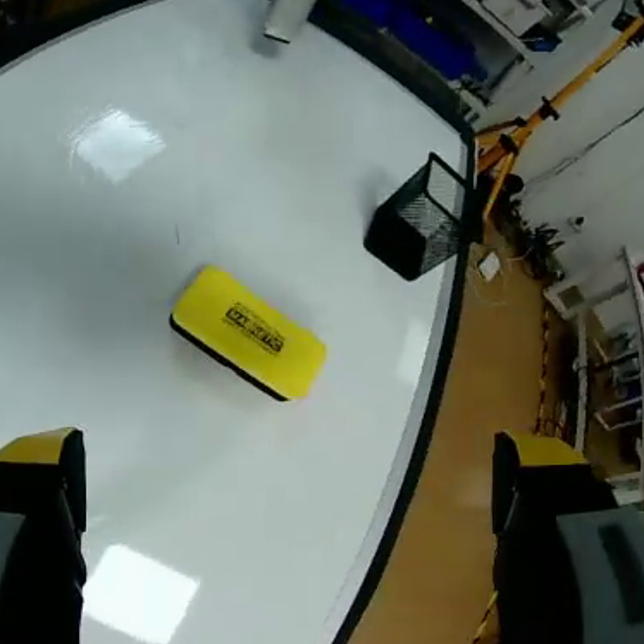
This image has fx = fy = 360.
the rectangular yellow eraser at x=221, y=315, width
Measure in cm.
5.2
